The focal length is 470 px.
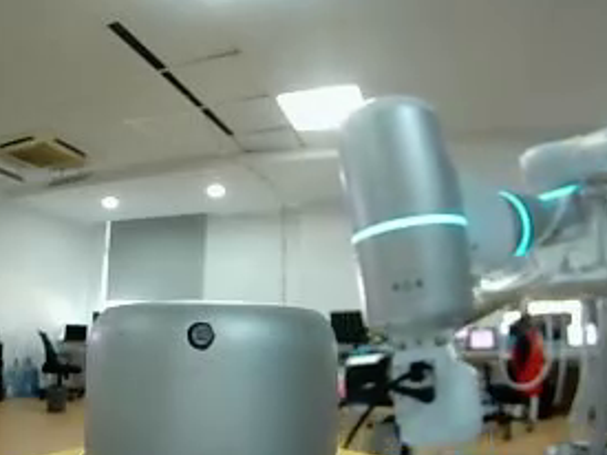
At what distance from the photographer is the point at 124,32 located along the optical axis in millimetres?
2408

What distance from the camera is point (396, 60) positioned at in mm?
2898

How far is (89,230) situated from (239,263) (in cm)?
235.5

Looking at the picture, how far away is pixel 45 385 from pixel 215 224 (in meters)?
3.051

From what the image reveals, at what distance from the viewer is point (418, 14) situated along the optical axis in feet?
7.956

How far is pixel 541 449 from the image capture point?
3051 mm

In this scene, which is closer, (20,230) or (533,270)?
(533,270)

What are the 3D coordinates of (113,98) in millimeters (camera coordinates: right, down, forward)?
(-1360, -973, 3144)

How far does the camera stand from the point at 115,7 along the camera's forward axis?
219.7 centimetres

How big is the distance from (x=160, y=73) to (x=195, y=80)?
0.843 ft

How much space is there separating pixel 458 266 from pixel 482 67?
3.015 meters

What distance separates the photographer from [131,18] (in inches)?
91.32

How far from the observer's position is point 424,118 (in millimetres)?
386

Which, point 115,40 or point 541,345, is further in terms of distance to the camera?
point 541,345

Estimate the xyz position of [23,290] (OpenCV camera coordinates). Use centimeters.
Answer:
(-343.1, 76.1, 498.9)

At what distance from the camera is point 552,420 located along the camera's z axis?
397.8 cm

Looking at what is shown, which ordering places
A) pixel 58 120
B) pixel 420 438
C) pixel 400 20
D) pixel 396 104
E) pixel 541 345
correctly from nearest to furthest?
1. pixel 420 438
2. pixel 396 104
3. pixel 400 20
4. pixel 58 120
5. pixel 541 345

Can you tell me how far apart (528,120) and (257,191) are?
2.934 meters

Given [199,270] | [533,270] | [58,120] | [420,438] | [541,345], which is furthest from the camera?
[199,270]

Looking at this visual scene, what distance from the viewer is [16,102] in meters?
2.998

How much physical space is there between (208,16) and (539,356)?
371.7 cm

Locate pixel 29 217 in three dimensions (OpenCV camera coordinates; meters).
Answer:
(-3.439, -0.163, 5.204)

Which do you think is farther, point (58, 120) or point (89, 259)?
point (89, 259)
